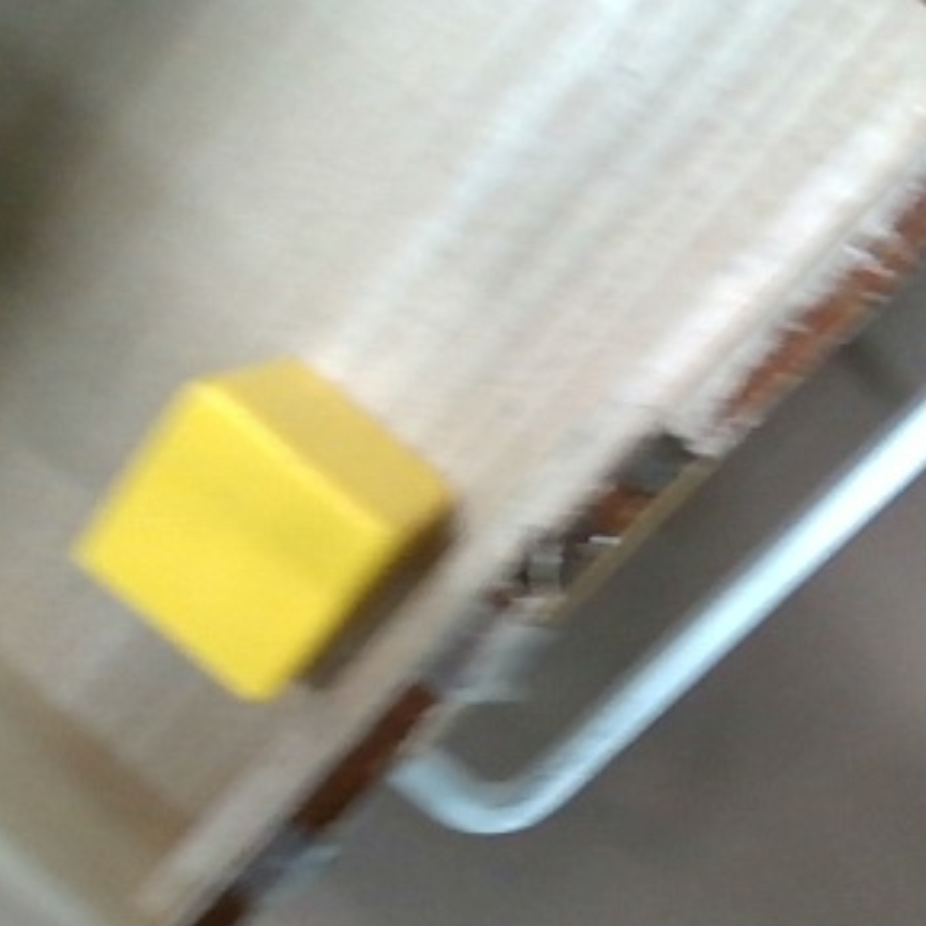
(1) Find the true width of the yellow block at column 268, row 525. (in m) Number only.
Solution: 0.058
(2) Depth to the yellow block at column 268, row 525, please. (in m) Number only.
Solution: 0.244
